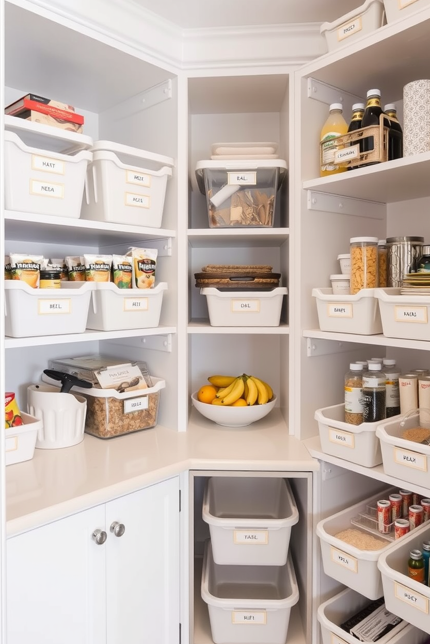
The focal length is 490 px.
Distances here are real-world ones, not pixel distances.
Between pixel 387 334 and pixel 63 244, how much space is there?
1.38 metres

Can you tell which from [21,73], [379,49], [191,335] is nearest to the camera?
[379,49]

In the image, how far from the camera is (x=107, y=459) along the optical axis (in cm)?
165

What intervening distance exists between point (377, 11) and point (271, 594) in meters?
2.04

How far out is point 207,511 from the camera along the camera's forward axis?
172 cm

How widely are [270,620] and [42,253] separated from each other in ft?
5.34

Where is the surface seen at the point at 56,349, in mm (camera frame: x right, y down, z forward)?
(-686, 118, 2095)

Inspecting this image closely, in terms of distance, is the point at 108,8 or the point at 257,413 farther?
the point at 257,413

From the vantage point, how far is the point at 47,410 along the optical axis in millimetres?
1748

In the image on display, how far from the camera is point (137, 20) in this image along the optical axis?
168cm

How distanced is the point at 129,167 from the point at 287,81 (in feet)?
2.36

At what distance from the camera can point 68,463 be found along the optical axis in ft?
5.31

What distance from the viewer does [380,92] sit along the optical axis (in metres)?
1.86

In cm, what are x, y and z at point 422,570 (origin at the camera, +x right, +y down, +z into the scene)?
(58, 70, 139)

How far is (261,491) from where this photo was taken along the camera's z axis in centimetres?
219

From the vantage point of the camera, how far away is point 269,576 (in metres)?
1.97

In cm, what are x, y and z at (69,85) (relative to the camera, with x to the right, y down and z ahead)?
(-58, -94, 193)

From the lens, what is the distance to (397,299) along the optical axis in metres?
1.40

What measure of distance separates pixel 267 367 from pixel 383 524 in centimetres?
92

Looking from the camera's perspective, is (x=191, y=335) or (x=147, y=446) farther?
(x=191, y=335)

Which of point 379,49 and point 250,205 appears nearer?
point 379,49

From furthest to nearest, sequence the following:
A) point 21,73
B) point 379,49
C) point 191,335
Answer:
point 191,335, point 21,73, point 379,49

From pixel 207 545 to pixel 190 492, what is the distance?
57 centimetres
